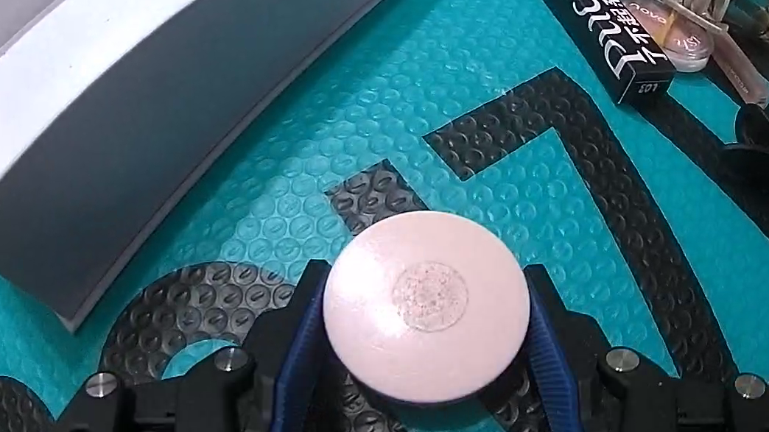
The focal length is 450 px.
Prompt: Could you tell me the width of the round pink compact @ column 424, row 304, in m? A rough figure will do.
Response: 0.05 m

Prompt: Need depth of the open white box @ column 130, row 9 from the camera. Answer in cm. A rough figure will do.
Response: 21 cm

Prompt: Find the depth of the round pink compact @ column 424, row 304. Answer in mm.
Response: 101 mm

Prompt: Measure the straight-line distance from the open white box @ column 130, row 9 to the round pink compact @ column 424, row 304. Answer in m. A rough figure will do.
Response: 0.23 m

